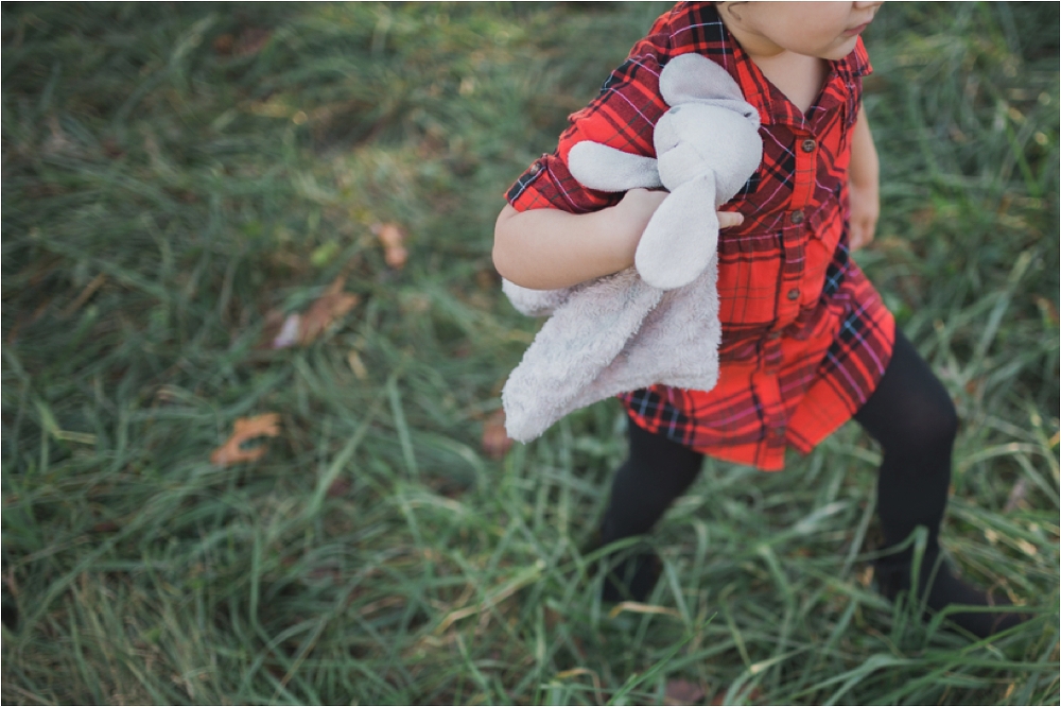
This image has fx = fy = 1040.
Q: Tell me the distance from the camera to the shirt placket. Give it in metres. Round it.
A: Estimated at 0.8 m.
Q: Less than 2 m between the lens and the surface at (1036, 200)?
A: yes
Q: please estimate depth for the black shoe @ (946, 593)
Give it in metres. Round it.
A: Close to 0.9 m.
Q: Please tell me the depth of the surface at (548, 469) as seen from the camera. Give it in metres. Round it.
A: Looks like 1.2 m.
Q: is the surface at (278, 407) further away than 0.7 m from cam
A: yes
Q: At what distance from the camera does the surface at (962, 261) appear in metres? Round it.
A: About 1.3 m.
